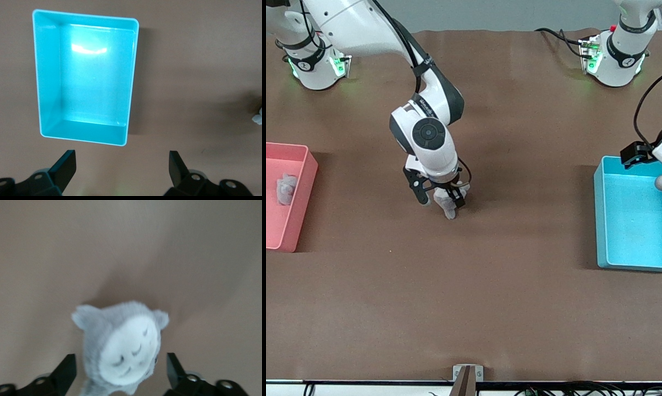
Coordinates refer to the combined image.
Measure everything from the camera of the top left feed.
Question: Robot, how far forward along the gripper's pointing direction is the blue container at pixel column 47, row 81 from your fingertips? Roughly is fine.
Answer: 0.28 metres or so.

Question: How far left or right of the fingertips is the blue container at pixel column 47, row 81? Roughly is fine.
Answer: Approximately 0.22 metres to the left.

